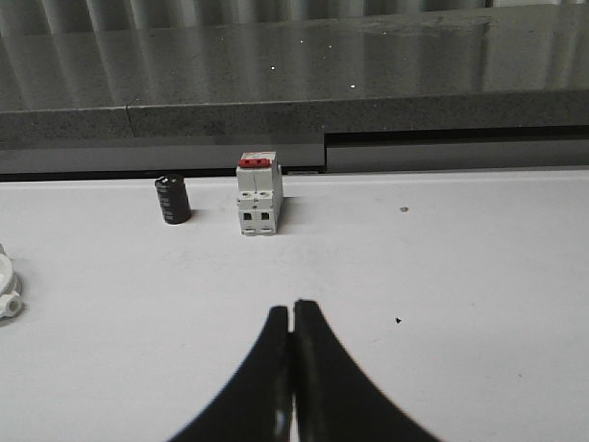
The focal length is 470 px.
Along the viewing axis, point <40, 179> lies beyond point <492, 387> by 33.0 centimeters.
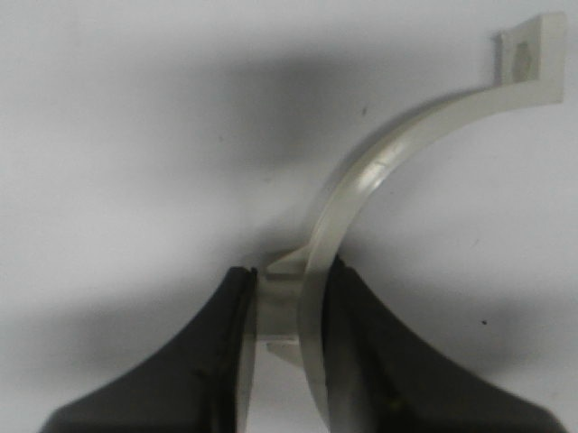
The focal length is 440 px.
Along the viewing axis, point <461, 308> lies beyond point <319, 272> by 2.1 centimeters.
